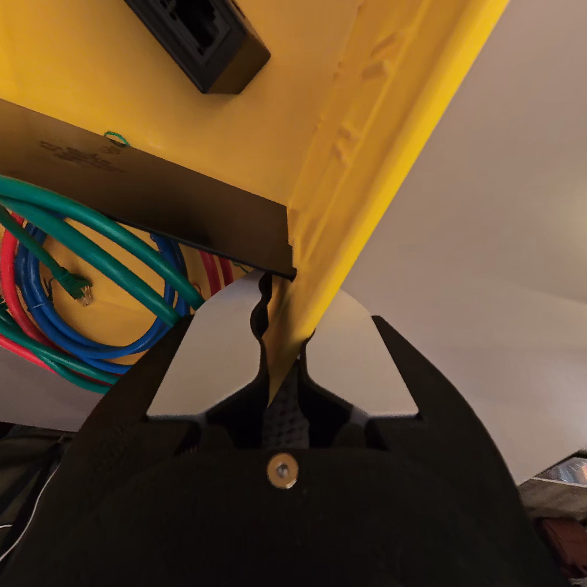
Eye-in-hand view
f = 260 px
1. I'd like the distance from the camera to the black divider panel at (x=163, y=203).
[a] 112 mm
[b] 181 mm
[a]
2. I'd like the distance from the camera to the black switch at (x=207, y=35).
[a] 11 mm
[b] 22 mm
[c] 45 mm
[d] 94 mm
[d]
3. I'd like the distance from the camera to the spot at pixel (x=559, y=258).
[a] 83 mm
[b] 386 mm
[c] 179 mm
[c]
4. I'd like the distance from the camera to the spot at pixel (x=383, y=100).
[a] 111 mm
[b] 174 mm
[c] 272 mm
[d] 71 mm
[d]
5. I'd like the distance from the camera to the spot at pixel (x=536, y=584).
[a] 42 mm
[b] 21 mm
[a]
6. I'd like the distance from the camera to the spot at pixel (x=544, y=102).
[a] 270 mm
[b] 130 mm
[b]
